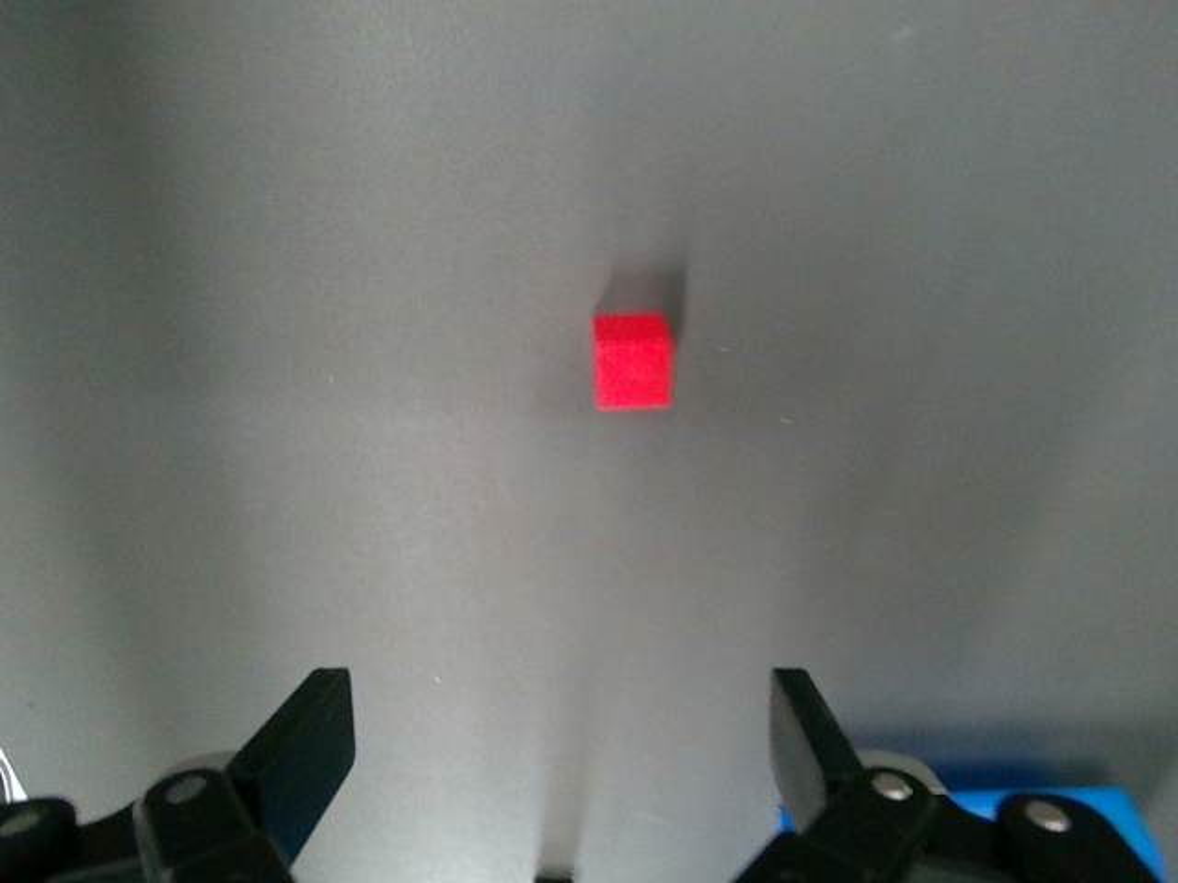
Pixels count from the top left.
<question>Would a 70 millimetres slot accommodate the red cube seen at (x=632, y=344) widthwise? Answer yes or no.</question>
<answer>Yes.</answer>
<question>what is distance of the red cube seen at (x=632, y=344) to the camera</question>
<answer>322 millimetres.</answer>
